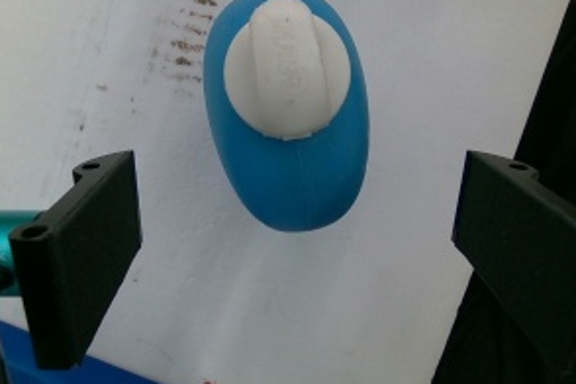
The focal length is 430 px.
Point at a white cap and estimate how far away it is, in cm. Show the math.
Position in the image: (287, 59)
Edges: (245, 121), (328, 24)
Apparent size = √((328 - 245)² + (121 - 24)²) = 128 px
Physical size ≈ 3.2 cm
Depth = focal length · physical size / apparent size = 430 · 3.2 / 128 = 10.8 cm
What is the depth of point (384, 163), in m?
0.294
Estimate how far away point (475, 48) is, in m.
0.290
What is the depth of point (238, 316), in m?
0.299
